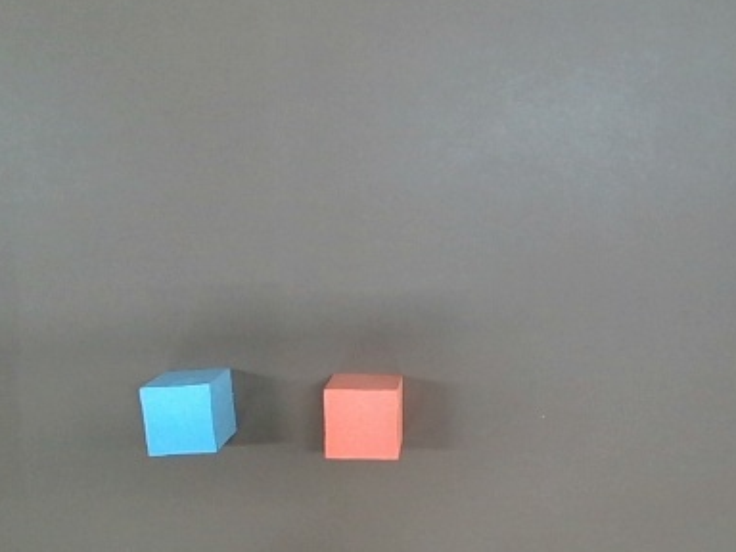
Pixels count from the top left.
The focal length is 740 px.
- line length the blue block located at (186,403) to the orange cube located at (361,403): 14.4 centimeters
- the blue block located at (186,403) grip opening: 7.4 centimeters
